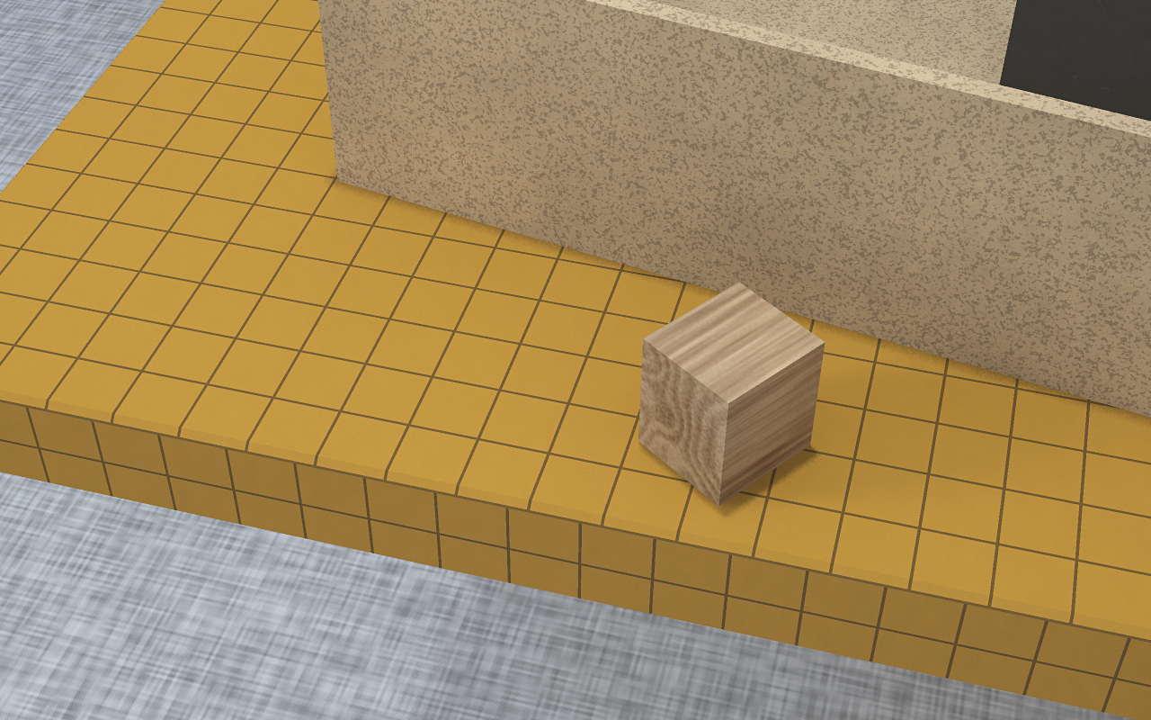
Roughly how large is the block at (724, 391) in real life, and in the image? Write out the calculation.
True size ≈ 4.7 cm
Edges: (646, 445), (812, 333)
Size in pixels = √((812 - 646)² + (445 - 333)²) = 200 px
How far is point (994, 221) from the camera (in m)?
0.388
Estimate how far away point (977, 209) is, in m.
0.387
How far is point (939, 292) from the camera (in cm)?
40.7
